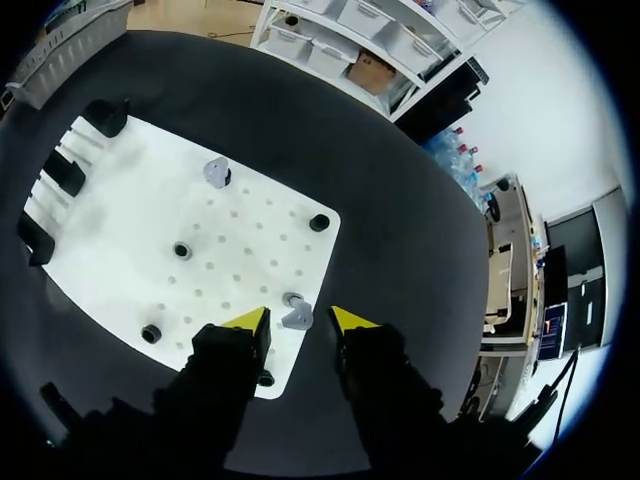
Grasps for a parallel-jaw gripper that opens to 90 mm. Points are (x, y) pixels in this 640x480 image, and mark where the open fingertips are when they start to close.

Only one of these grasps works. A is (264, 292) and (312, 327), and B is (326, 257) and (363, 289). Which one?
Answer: A

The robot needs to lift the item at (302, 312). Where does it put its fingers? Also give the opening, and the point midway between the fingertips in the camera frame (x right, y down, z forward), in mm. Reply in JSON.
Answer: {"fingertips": [[257, 335], [315, 292]], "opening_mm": 49, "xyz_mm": [-13, 54, 133]}

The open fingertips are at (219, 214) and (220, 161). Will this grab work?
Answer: Yes

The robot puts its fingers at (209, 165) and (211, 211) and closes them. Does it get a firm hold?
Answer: Yes

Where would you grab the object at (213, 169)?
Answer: [[175, 180], [255, 195]]

